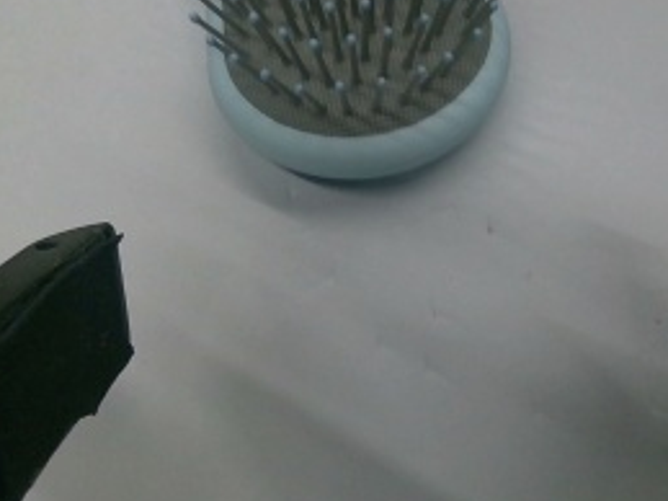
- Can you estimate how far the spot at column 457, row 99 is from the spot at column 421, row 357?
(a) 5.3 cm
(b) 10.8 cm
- a
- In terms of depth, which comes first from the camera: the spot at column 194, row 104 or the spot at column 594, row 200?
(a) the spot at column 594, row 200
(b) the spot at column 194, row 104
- a
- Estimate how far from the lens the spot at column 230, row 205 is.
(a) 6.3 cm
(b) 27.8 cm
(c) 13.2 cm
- c
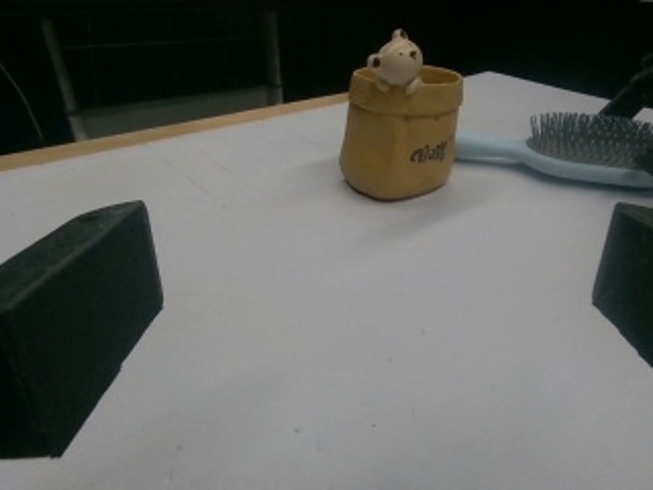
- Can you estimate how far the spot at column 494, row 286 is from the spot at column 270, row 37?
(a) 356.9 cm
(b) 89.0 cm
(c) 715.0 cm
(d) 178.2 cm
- d
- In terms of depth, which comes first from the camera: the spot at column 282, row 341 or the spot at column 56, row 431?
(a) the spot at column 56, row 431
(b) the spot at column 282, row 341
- a
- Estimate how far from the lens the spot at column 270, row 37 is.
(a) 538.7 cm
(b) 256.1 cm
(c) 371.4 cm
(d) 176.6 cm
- d
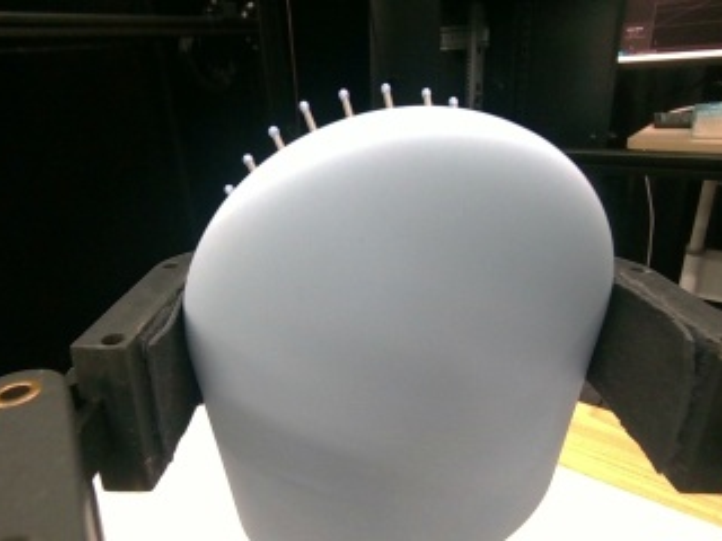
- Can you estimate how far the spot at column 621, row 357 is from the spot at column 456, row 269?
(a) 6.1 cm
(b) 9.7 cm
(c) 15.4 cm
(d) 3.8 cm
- d
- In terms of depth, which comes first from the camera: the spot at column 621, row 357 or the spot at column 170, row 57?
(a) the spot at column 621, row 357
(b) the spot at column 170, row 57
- a
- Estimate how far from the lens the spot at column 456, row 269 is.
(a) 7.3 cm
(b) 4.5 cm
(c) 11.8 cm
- a
